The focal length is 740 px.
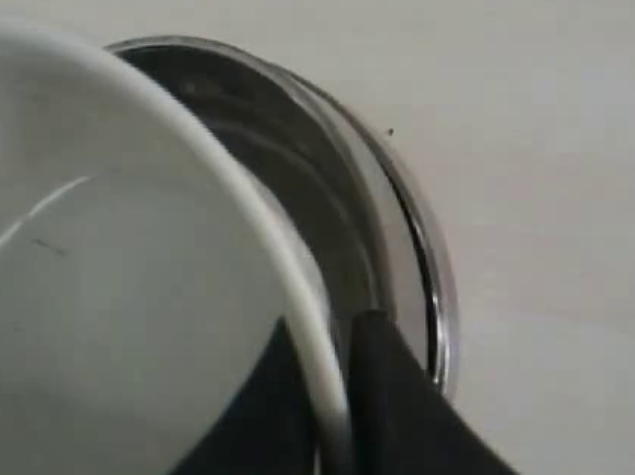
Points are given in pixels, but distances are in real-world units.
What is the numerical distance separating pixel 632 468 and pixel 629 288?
1.90 inches

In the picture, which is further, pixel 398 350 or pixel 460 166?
pixel 460 166

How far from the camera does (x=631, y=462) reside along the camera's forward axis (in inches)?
8.22

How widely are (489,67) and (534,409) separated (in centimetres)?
10.2

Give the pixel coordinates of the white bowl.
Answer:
(82, 321)

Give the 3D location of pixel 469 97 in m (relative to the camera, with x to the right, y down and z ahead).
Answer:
(0.047, -0.044, 0.227)

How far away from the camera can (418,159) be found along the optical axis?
23.3cm

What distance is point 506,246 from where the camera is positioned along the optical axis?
222mm

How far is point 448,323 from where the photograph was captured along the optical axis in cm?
22.9

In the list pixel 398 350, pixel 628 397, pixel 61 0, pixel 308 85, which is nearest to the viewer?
pixel 398 350

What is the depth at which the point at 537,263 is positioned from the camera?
0.719ft

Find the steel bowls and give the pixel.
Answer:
(362,201)

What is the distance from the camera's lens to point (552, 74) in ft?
0.715

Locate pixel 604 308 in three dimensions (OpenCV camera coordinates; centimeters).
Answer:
(8.1, 2.0, 21.2)

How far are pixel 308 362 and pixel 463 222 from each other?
0.449 ft

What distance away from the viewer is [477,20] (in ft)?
0.744

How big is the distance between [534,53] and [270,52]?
0.089 m

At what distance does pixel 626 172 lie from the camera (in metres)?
0.210

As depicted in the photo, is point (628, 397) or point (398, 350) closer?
point (398, 350)
